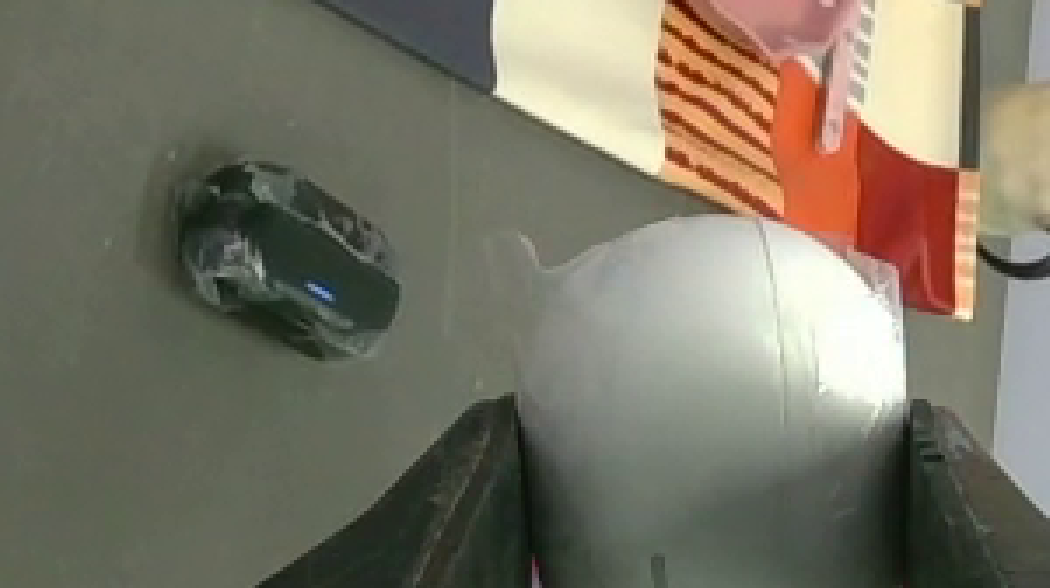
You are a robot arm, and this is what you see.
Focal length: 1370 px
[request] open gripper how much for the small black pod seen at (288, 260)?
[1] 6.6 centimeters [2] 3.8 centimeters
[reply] [2]
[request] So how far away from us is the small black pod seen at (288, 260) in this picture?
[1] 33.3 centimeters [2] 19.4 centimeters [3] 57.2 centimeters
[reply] [1]
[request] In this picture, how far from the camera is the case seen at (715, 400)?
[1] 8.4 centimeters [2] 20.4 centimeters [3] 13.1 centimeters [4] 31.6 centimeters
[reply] [3]
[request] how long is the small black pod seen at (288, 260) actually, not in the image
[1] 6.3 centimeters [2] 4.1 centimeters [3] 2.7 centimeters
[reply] [1]
